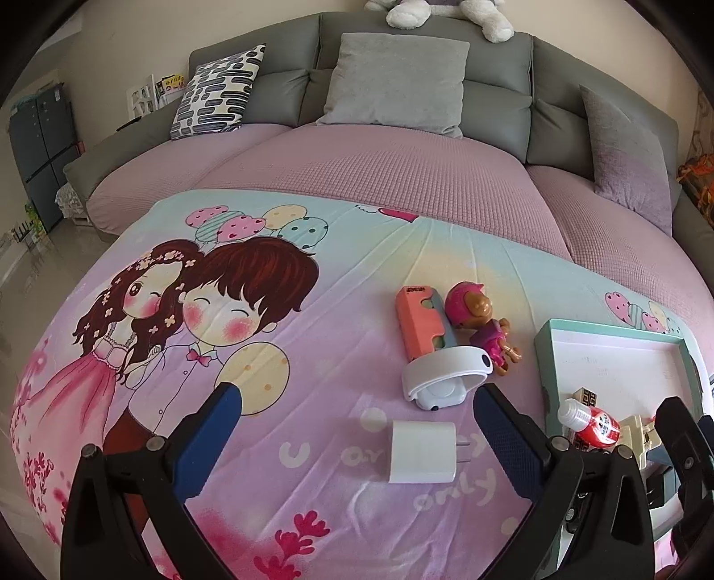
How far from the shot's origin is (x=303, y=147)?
519mm

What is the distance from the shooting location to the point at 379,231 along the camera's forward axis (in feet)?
1.006

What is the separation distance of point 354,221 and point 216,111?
842mm

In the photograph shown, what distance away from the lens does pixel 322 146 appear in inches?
20.21

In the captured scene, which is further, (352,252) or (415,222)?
(415,222)

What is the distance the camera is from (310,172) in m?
0.437

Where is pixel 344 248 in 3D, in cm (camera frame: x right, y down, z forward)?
(-1.2, -6.2, 28.6)

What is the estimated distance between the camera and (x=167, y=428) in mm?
165

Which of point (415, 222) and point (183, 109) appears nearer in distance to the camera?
point (415, 222)

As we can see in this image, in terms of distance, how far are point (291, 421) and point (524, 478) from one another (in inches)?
6.11

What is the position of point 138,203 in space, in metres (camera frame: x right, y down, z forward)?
(-0.603, -0.289, 0.542)

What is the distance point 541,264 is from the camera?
10.99 inches

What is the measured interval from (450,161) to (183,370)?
555mm

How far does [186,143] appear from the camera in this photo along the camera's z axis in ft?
2.302

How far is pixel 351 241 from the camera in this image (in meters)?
0.295

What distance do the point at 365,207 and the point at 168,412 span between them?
0.325 metres

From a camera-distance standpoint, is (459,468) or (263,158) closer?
(459,468)

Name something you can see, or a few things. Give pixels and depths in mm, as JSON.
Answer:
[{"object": "cloth-covered table", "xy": [313, 290], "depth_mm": 249}, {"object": "orange case", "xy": [417, 324], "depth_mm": 208}, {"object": "white clip-like gadget", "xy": [446, 373], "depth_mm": 157}, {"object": "white charger plug", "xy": [422, 453], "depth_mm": 145}]
